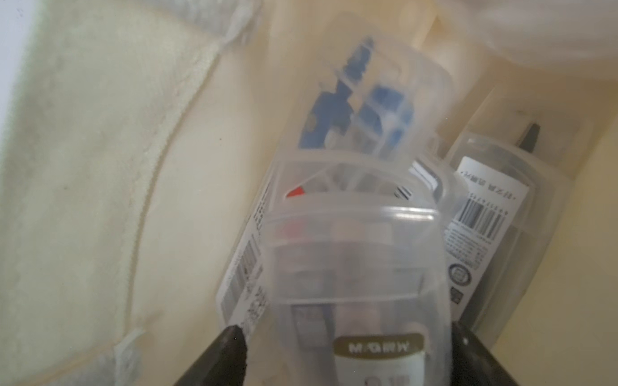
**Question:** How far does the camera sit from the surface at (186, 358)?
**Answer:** about 14.4 centimeters

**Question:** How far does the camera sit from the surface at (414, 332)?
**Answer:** about 8.2 centimeters

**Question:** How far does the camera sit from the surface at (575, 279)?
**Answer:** about 11.8 centimeters

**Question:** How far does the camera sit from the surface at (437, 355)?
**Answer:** about 8.4 centimeters

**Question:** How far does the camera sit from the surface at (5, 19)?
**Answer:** about 27.1 centimeters

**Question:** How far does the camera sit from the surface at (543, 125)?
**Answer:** about 12.1 centimeters

